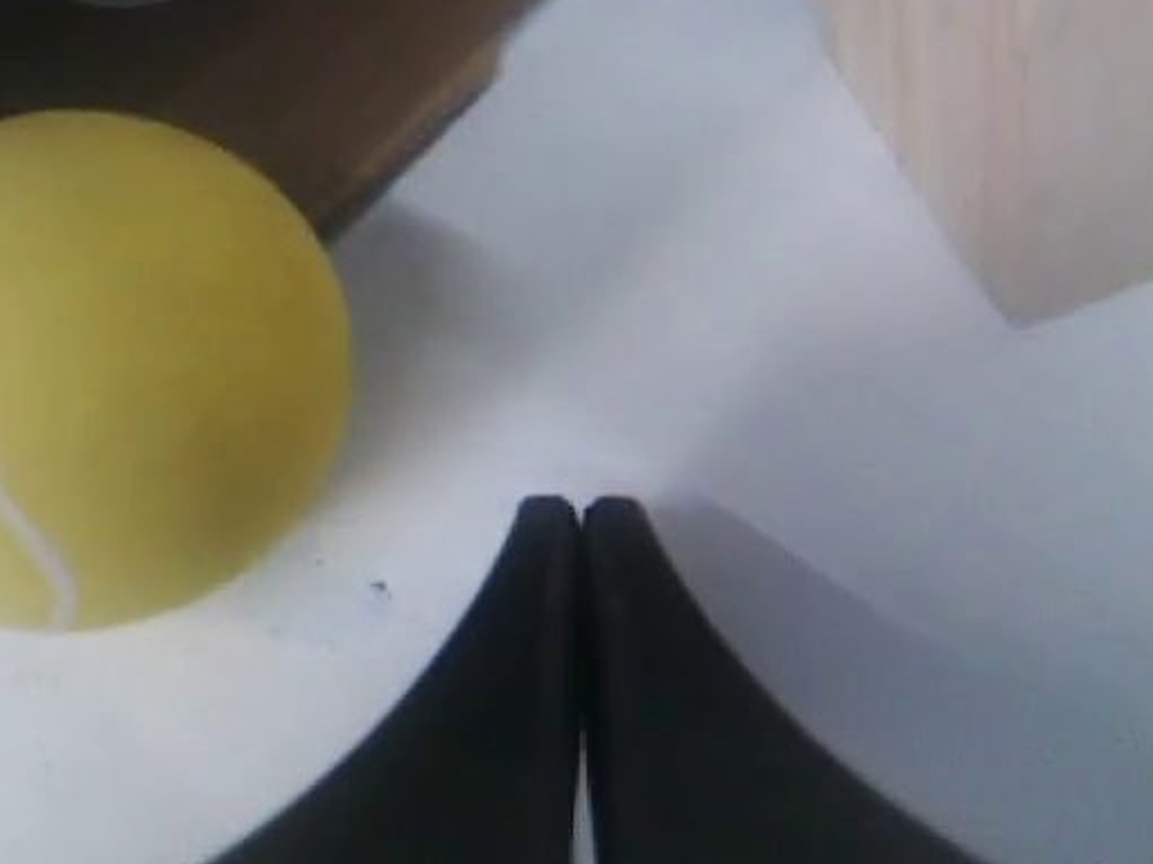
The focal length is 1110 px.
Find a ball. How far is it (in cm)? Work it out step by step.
Location: (100, 355)
Edges: (99, 113), (99, 626)
Apparent size = 626 - 113 = 513 px
True size ~ 5.6 cm
Distance = focal length * true size / apparent size = 1110 * 5.6 / 513 = 12.1 cm
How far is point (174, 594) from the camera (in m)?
0.121
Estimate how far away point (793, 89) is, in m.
0.173
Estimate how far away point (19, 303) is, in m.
0.108
